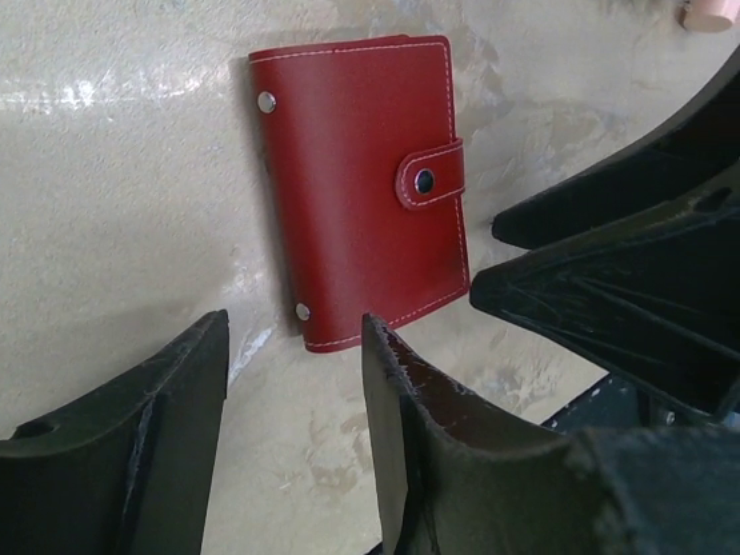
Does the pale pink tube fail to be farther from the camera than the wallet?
no
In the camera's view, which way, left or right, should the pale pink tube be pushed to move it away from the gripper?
right
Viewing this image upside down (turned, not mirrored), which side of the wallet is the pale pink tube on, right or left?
left
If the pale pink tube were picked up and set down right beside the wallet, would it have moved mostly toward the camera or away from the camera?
toward the camera
